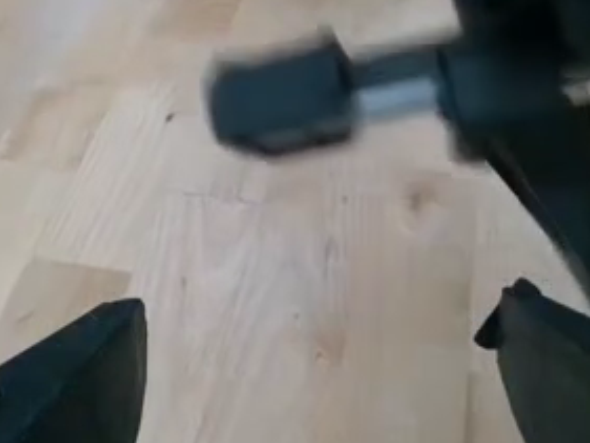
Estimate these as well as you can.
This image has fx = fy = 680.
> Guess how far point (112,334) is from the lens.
Roughly 8.7cm from the viewpoint.
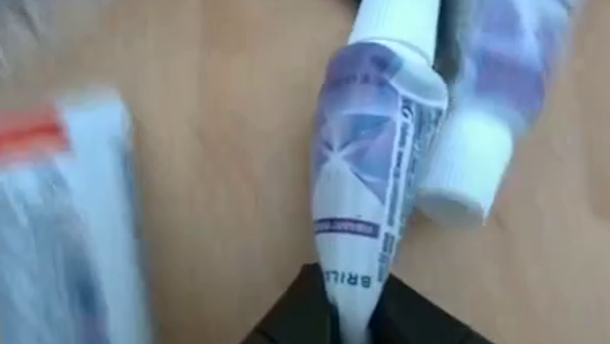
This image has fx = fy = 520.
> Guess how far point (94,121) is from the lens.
Roughly 11.1cm from the viewpoint.
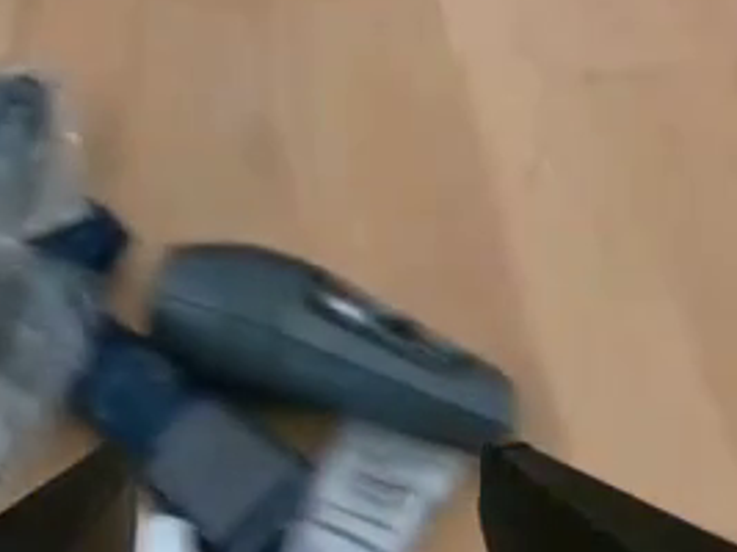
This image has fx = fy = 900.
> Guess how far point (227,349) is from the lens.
Roughly 25.0cm from the viewpoint.
